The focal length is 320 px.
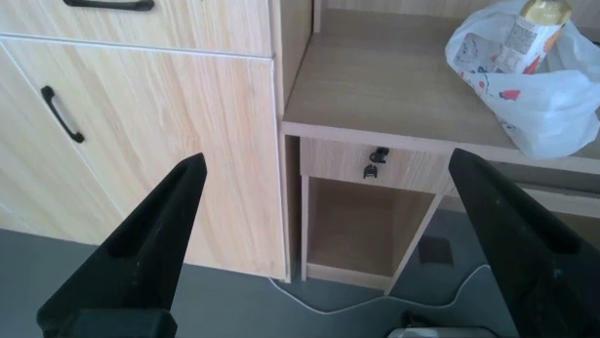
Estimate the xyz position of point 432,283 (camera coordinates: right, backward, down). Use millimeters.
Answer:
(423, -1013, 368)

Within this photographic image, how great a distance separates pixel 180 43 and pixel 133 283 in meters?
0.44

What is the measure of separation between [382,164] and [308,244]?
0.40 meters

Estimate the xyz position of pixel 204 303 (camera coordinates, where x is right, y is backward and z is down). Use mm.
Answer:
(-295, -970, 416)

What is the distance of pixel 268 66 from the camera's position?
0.45m

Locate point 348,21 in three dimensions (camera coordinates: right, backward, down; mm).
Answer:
(112, -743, -337)

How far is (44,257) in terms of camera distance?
1.05 meters

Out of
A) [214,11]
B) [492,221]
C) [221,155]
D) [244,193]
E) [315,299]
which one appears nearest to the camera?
[492,221]

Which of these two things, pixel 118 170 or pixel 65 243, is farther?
pixel 65 243

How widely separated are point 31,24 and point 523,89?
70.4 cm

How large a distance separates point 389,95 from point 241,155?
287 millimetres

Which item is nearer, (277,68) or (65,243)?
(277,68)

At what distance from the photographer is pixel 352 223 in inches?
40.47

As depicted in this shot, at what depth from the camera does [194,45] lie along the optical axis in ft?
1.46

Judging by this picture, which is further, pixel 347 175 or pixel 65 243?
pixel 65 243

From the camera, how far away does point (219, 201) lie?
0.70 metres

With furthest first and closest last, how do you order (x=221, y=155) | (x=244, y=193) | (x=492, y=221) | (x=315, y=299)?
(x=315, y=299) → (x=244, y=193) → (x=221, y=155) → (x=492, y=221)

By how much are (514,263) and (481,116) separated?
51.6 cm

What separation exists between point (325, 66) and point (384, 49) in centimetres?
14.3

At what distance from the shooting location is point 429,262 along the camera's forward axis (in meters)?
1.04

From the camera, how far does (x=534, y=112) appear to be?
450 millimetres

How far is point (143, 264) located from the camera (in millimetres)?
80

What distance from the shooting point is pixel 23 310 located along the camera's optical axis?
37.14 inches
